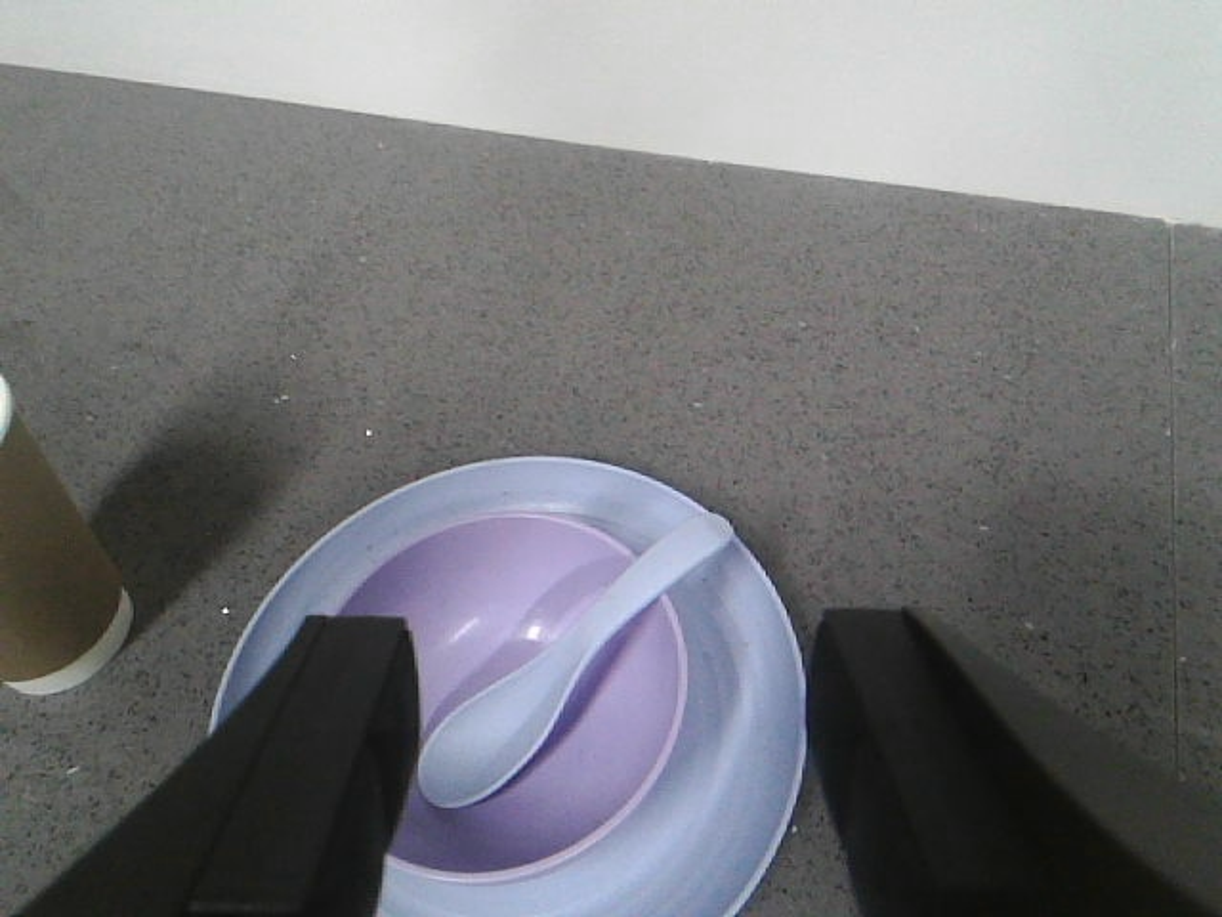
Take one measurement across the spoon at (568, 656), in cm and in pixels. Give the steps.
Actual span ≈ 15.0 cm
Endpoints: (427, 798), (711, 514)
Apparent span = √((711 - 427)² + (798 - 514)²) = 402 px
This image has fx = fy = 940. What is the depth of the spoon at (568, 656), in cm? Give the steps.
Distance from the camera = focal length · actual span / apparent span = 940 · 15.0 / 402 = 35.1 cm
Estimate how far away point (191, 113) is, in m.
0.728
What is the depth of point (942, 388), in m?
0.483
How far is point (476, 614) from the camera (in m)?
0.396
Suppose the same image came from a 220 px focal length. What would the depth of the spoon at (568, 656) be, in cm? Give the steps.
Distance from the camera = focal length · actual span / apparent span = 220 · 15.0 / 402 = 8.2 cm
